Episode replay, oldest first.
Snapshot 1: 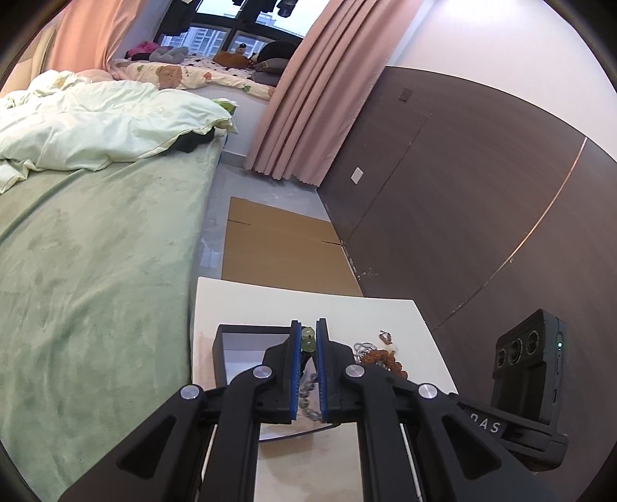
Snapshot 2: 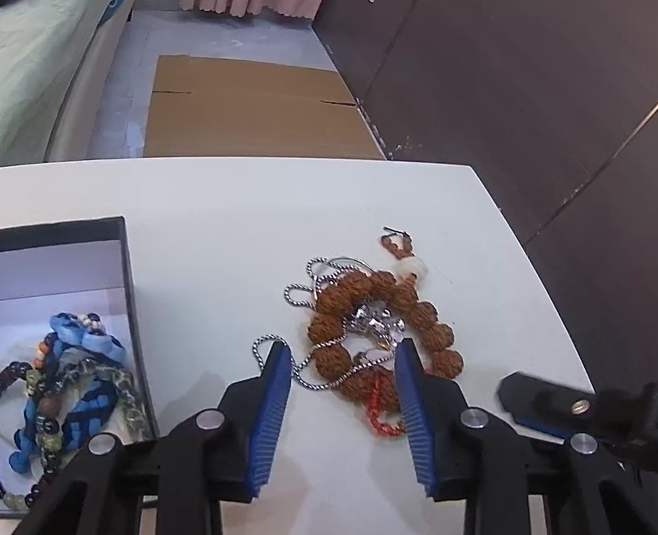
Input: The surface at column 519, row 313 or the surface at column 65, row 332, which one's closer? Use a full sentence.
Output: In this photo, of the surface at column 65, row 332 and the surface at column 519, row 313, the one closer to the camera is the surface at column 65, row 332.
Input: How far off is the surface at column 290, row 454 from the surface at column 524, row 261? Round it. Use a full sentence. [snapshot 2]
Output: distance from the surface at column 524, row 261 to the surface at column 290, row 454 is roughly 27 cm
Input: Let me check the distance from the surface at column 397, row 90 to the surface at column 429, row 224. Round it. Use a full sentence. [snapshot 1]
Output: The surface at column 397, row 90 and the surface at column 429, row 224 sit about 97 cm from each other.
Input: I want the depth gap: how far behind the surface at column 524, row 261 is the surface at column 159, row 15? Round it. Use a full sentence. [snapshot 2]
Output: The depth of the surface at column 159, row 15 exceeds that of the surface at column 524, row 261 by 91 cm.
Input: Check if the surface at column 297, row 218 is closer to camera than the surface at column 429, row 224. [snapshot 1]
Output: no
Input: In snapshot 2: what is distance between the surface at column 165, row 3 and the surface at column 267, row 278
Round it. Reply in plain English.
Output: Straight-line distance, the surface at column 165, row 3 to the surface at column 267, row 278: 166 cm.
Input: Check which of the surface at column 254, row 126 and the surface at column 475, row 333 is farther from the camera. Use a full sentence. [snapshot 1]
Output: Between the surface at column 254, row 126 and the surface at column 475, row 333, the more distant from the lens is the surface at column 254, row 126.
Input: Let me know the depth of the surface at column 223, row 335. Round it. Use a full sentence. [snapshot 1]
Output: The camera is separated from the surface at column 223, row 335 by 23 cm.
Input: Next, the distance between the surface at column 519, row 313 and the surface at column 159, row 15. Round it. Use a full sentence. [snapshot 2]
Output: Measured in 3D, the distance from the surface at column 519, row 313 to the surface at column 159, row 15 is 173 cm.
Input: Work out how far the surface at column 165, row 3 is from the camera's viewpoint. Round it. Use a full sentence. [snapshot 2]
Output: As far as I can tell, the surface at column 165, row 3 is 121 cm from the camera.
